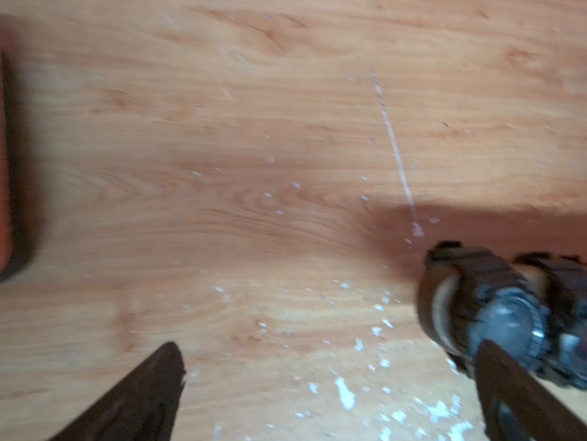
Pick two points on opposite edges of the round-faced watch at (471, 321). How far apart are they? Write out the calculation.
Physical size ≈ 5.9 cm
Endpoints: (447, 351), (515, 271)
Size in the image = √((515 − 447)² + (351 − 271)²) = 105 px
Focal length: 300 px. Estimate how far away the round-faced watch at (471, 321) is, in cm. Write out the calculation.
Depth = focal length × physical size ÷ size in the image = 300 × 5.9 ÷ 105 = 16.9 cm
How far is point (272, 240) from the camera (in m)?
0.250
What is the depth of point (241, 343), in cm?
22.1
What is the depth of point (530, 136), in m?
0.341
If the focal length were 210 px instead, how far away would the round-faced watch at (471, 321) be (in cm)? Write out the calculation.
Depth = focal length × physical size ÷ size in the image = 210 × 5.9 ÷ 105 = 11.8 cm
